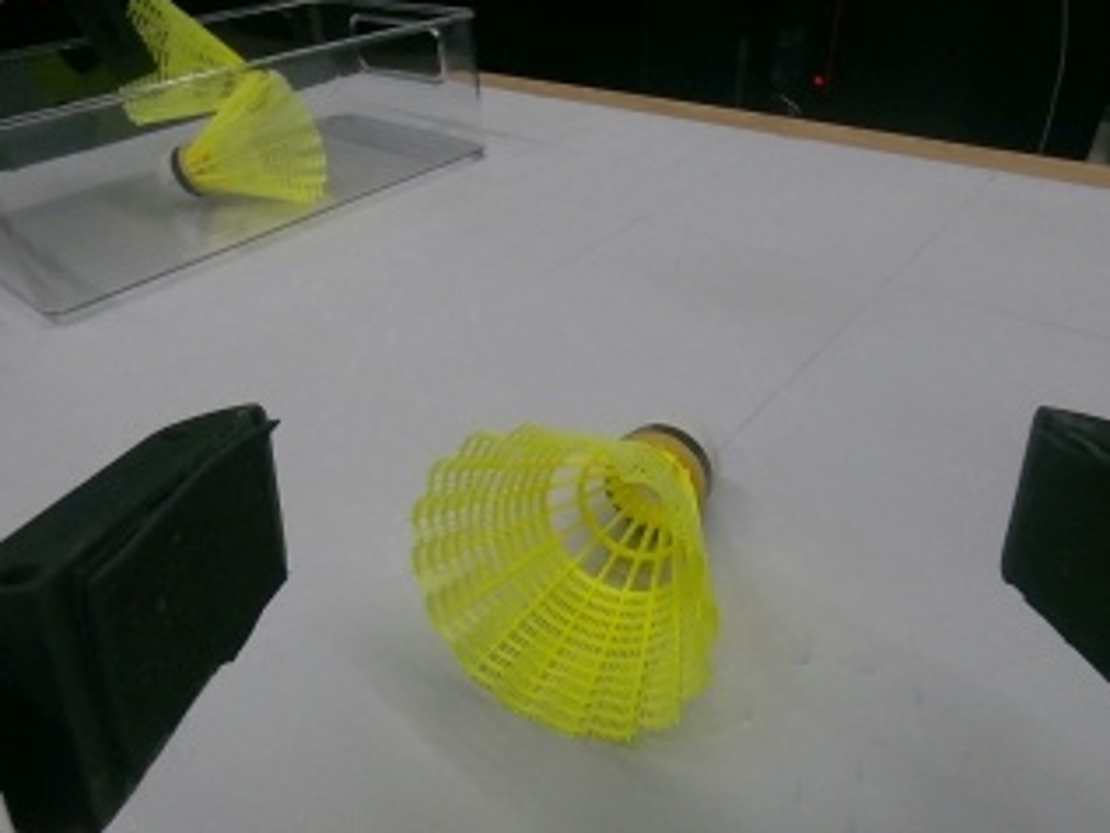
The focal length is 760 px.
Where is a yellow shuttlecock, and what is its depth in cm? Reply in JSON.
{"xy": [562, 575], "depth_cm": 17.6}
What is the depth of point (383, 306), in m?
0.30
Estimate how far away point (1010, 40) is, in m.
1.28
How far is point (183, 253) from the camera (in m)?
0.34
